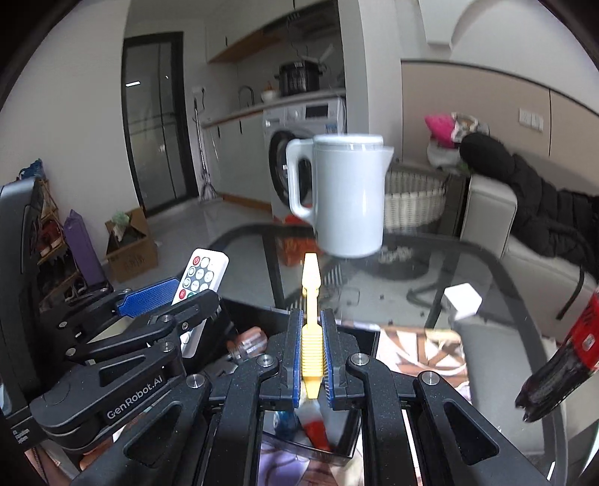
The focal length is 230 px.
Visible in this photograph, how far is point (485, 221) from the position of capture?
1.987 feet

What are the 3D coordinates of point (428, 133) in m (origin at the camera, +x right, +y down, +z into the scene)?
(0.779, -0.830, 1.201)

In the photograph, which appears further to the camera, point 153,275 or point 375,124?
point 153,275

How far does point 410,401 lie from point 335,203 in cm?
37.4

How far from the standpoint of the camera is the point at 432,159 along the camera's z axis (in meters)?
1.012

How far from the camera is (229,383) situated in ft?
0.232

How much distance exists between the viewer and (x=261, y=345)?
0.235m

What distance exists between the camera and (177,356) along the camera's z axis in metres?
0.084

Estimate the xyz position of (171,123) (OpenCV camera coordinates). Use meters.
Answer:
(-1.453, -1.424, 1.770)

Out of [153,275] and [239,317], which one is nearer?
[239,317]

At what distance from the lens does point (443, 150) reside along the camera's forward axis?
943 millimetres

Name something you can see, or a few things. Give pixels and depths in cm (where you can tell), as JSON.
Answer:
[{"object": "white charger block", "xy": [462, 299], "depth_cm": 28.7}, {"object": "glass table", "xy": [498, 284]}]

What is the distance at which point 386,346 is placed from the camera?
0.262m

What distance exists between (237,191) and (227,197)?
231 millimetres

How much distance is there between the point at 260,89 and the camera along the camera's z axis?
1.879m

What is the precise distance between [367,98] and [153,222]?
228.1cm

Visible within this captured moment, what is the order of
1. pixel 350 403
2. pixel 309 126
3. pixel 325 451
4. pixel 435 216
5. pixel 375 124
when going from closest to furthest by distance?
1. pixel 350 403
2. pixel 325 451
3. pixel 435 216
4. pixel 375 124
5. pixel 309 126

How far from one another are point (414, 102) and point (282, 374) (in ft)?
5.505
